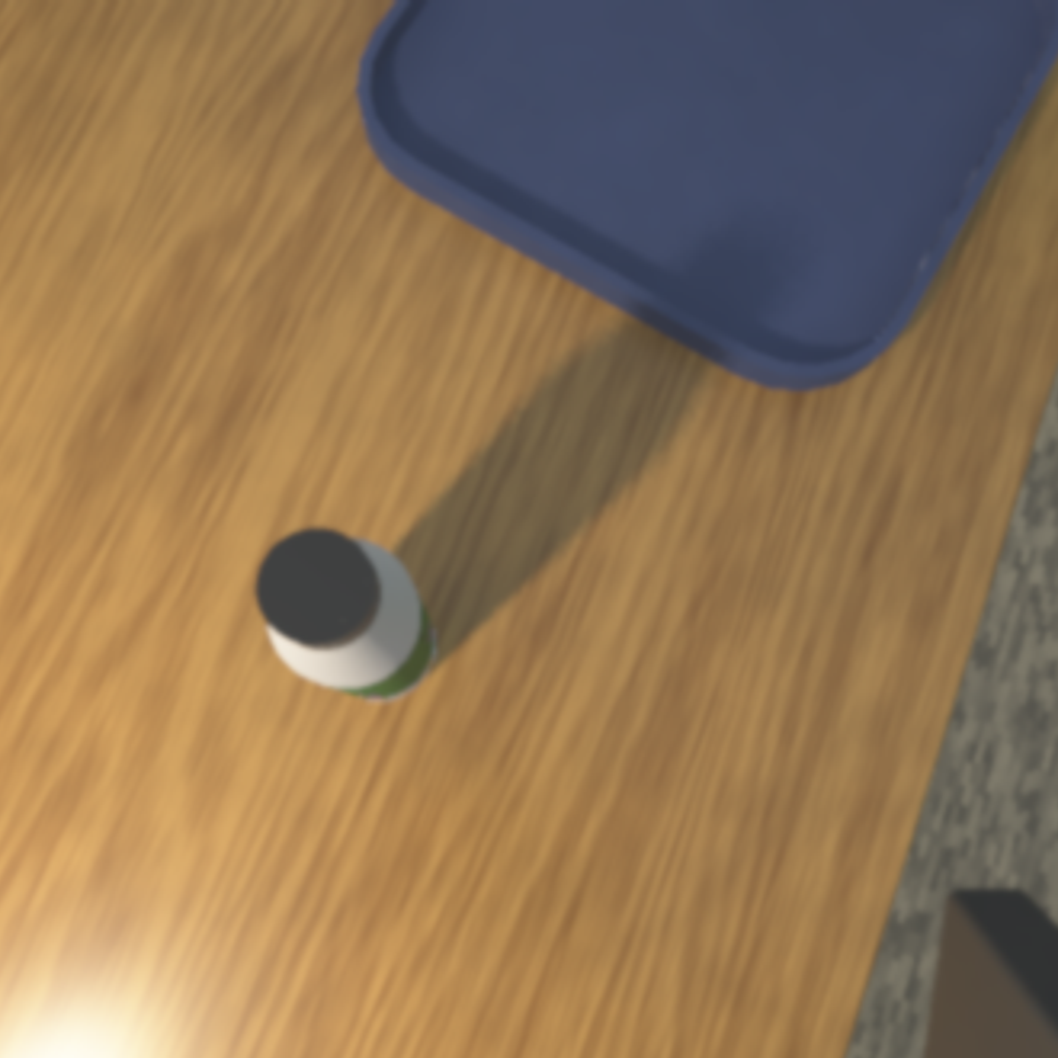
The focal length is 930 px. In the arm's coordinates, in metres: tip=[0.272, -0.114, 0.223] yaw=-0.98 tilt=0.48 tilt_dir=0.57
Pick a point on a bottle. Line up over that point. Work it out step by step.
Bottle: pixel (338, 604)
Going straight down, the gripper lands at: (469, 810)
Error right in the picture ≈ -0.028 m
Error up in the picture ≈ 0.060 m
Picture right, in the arm's axes = (cos(yaw), sin(yaw)) = (cos(-0.98), sin(-0.98)) = (0.557, -0.830)
Picture up, in the arm's axes = (-sin(yaw), cos(yaw)) = (0.830, 0.557)
Move = error right × picture right + error up × picture up = -0.028 × (0.557, -0.830) + 0.060 × (0.830, 0.557) = (0.034, 0.057) m
Goal = tip + move = (0.272, -0.114) + (0.034, 0.057) = (0.306, -0.057) m
Length of the move = √(0.034² + 0.057²) = 0.066 m
Lined up already (within 0.02 m)? 0.066 ≥ 0.02, so no
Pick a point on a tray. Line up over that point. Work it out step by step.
Tray: pixel (716, 152)
Going straight down, the gripper lands at: (469, 810)
Error right in the picture ≈ 0.111 m
Error up in the picture ≈ 0.277 m
Picture right, in the arm's axes = (cos(yaw), sin(yaw)) = (cos(-0.98), sin(-0.98)) = (0.557, -0.830)
Picture up, in the arm's axes = (-sin(yaw), cos(yaw)) = (0.830, 0.557)
Move = error right × picture right + error up × picture up = 0.111 × (0.557, -0.830) + 0.277 × (0.830, 0.557) = (0.292, 0.062) m
Goal = tip + move = (0.272, -0.114) + (0.292, 0.062) = (0.564, -0.052) m
Length of the move = √(0.292² + 0.062²) = 0.299 m
Lined up already (within 0.02 m)? 0.299 ≥ 0.02, so no
